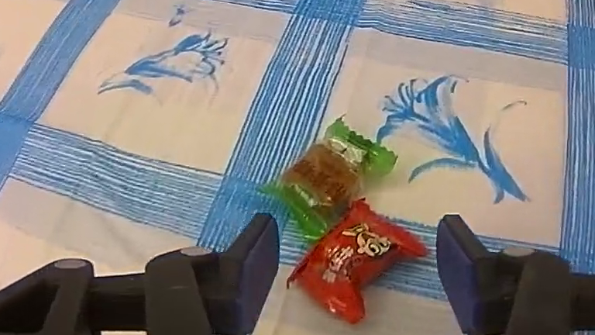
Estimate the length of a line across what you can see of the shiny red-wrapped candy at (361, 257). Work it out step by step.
Actual size: about 3.5 cm
Endpoints: (319, 304), (393, 223)
Size in pixels = sqrt((393 - 319)^2 + (304 - 223)^2) = 110 px
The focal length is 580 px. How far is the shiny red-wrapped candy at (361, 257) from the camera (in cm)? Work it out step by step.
Depth = focal length * actual size / size in pixels = 580 * 3.5 / 110 = 18.5 cm
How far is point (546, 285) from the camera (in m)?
0.085
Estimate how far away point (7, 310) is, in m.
0.072
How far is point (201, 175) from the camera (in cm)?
20.4
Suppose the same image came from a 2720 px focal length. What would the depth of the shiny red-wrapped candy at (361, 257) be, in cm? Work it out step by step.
Depth = focal length * actual size / size in pixels = 2720 * 3.5 / 110 = 86.5 cm
